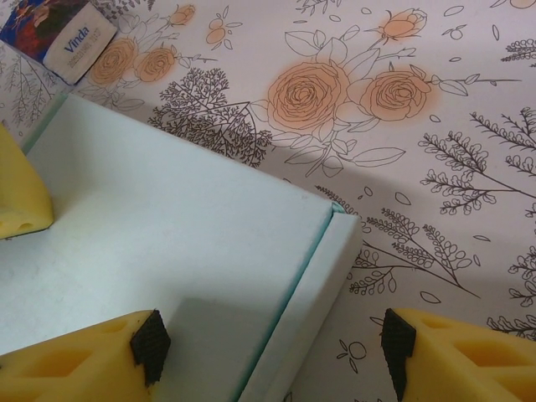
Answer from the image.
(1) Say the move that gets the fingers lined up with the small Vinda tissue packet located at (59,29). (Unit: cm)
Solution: 13.5 cm left, 8.3 cm up.
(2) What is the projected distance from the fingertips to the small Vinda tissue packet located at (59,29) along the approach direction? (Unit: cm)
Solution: About 16.4 cm.
